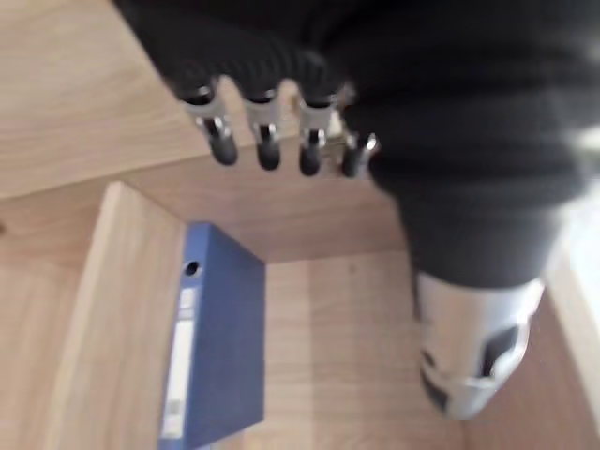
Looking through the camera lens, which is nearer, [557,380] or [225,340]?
[557,380]

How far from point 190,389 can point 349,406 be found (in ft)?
0.813

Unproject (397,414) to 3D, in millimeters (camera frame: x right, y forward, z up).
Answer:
(131, 416, -271)

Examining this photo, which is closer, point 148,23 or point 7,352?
point 148,23

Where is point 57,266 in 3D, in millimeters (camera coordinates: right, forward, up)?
(-454, 517, -67)

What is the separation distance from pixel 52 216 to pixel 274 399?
417 mm

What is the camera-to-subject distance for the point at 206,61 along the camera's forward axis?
61 millimetres

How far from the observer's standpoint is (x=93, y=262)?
0.900 feet

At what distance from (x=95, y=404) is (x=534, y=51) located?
35.1 centimetres

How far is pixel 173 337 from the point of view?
0.345m

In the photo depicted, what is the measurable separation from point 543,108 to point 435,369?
0.315ft

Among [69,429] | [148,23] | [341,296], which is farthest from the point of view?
[341,296]

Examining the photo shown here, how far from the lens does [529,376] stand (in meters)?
0.213

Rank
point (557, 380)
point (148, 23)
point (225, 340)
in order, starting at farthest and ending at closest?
point (225, 340) > point (557, 380) > point (148, 23)

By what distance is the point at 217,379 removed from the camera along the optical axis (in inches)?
14.68

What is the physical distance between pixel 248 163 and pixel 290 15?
9.09 inches

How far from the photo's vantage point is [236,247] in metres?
0.447

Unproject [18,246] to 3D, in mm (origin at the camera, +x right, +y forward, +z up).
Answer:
(-453, 443, -26)

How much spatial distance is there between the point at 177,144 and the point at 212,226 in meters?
0.152

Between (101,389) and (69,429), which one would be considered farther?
(101,389)

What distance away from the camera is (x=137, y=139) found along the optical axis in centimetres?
24.3

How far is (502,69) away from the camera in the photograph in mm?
43

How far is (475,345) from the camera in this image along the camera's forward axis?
8.9cm
